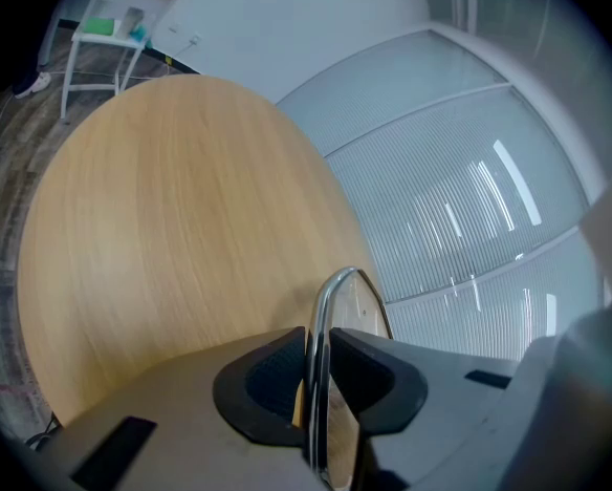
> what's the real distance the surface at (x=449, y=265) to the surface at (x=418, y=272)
roughly 16.5 cm
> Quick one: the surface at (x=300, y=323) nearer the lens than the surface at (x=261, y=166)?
yes
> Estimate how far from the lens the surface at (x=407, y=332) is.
roughly 70.8 cm
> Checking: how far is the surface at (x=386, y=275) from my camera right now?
roughly 80.3 cm
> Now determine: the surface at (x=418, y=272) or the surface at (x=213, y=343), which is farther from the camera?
the surface at (x=418, y=272)
